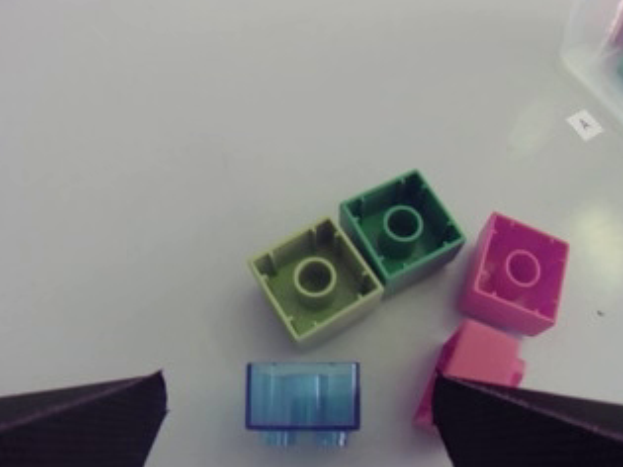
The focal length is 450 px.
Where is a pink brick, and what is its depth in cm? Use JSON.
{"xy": [481, 351], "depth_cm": 11.9}
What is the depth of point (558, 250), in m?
0.138
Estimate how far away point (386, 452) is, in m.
0.139
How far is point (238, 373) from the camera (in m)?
0.153
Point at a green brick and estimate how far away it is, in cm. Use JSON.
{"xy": [319, 309], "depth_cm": 14.6}
